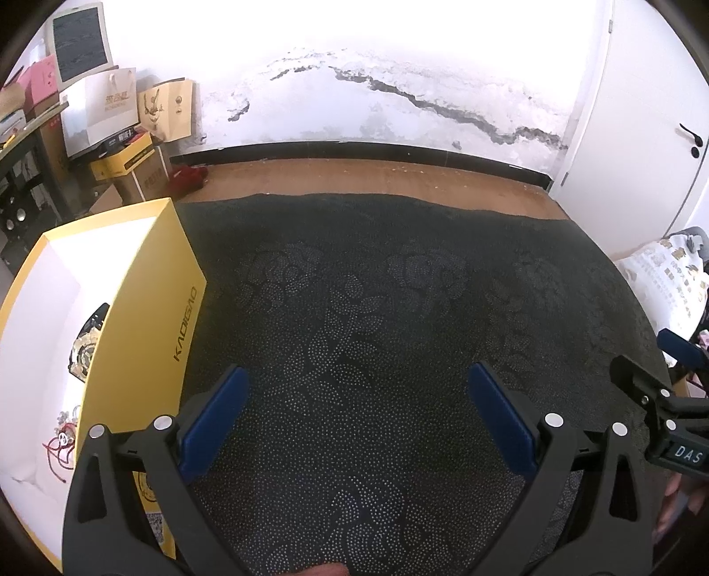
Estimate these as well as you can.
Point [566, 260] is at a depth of 327 mm.
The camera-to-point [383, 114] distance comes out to 1214 mm.
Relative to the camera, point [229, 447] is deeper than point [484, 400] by 73 mm.
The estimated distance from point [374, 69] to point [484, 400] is 1451 mm.
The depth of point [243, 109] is 1126 mm.
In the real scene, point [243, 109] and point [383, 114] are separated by 744 mm, point to point.
